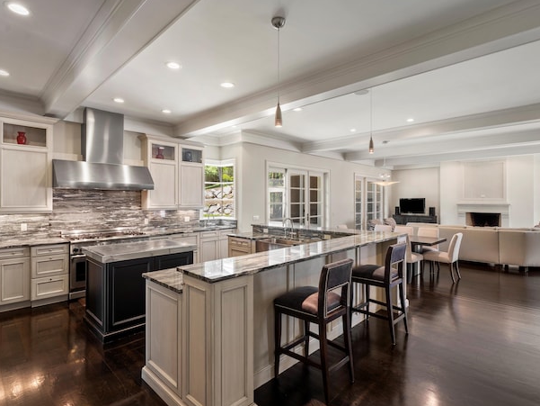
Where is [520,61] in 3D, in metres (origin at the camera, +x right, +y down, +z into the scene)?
(2.71, -1.52, 3.22)

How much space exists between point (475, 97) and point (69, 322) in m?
6.22

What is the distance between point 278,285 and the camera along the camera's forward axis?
260 cm

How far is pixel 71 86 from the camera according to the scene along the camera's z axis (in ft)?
10.8

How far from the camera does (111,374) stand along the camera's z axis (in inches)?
100

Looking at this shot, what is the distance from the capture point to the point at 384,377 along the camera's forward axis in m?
2.52

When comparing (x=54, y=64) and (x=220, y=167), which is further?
(x=220, y=167)

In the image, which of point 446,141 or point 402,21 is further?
point 446,141

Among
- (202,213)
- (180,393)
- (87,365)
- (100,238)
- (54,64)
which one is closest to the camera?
(180,393)

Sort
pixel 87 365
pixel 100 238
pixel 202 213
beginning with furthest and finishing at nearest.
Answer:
1. pixel 202 213
2. pixel 100 238
3. pixel 87 365

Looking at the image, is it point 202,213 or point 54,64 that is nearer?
point 54,64

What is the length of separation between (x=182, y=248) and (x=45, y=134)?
9.36ft

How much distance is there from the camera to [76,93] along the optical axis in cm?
351

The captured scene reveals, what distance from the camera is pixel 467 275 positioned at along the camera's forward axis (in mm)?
5879

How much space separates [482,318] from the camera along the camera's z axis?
3.75m

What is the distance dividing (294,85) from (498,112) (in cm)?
373

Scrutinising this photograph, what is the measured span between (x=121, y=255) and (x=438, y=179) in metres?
11.0

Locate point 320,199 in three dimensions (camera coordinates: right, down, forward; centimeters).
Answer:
(144, -11, 857)

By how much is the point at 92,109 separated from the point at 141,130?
86 centimetres

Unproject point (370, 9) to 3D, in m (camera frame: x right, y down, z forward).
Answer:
(0.78, -1.50, 2.30)

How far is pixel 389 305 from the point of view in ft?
10.0

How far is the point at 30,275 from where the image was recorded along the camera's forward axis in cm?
409

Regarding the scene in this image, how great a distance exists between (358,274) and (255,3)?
107 inches
